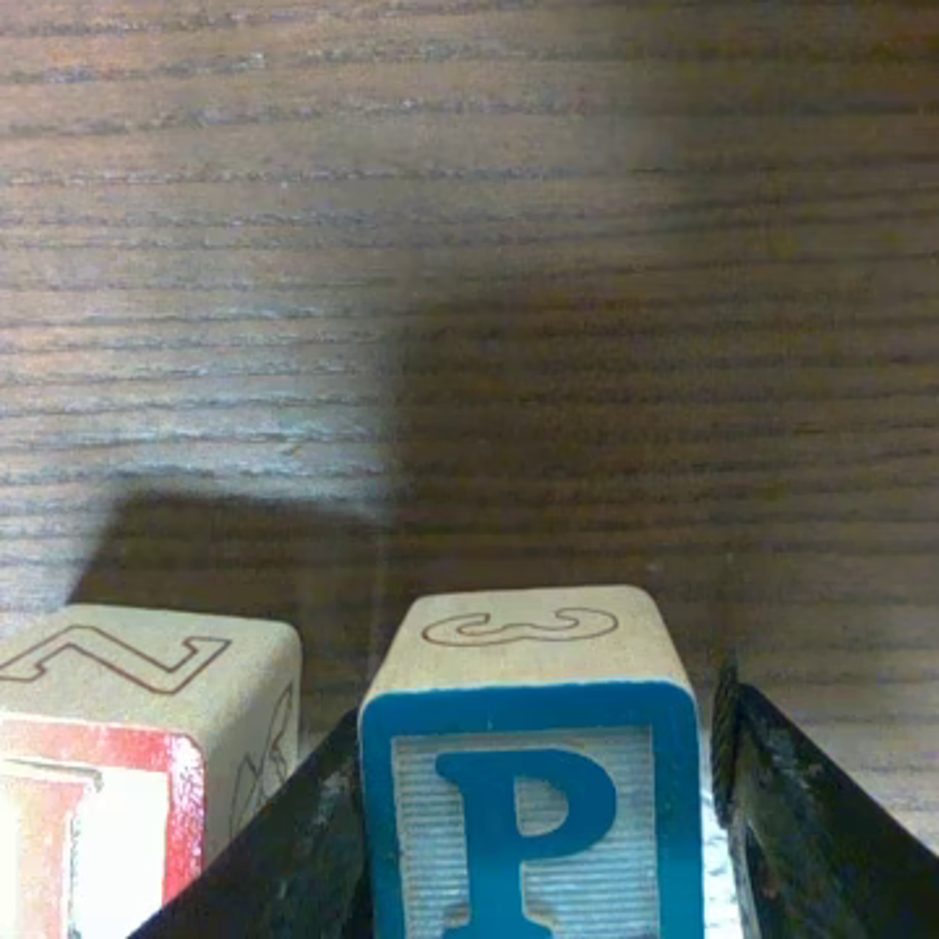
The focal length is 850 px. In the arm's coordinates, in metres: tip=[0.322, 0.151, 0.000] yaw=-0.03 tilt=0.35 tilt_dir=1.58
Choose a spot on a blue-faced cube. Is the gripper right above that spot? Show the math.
Blue-faced cube: pixel (528, 705)
Where the gripper would land: (532, 776)
Gap right in the picture ≈ 0.001 m
Gap up in the picture ≈ 0.016 m
Picture right, in the arm's axes = (cos(yaw), sin(yaw)) = (cos(-0.03), sin(-0.03)) = (1.000, -0.030)
Picture up, in the arm's axes = (-sin(yaw), cos(yaw)) = (0.030, 1.000)
Move = gap right × picture right + gap up × picture up = 0.001 × (1.000, -0.030) + 0.016 × (0.030, 1.000) = (0.001, 0.016) m
Target = tip + move = (0.322, 0.151) + (0.001, 0.016) = (0.323, 0.167) m
Length of the move = √(0.001² + 0.016²) = 0.016 m
Lined up (within 0.02 m)? 0.016 < 0.02, so yes
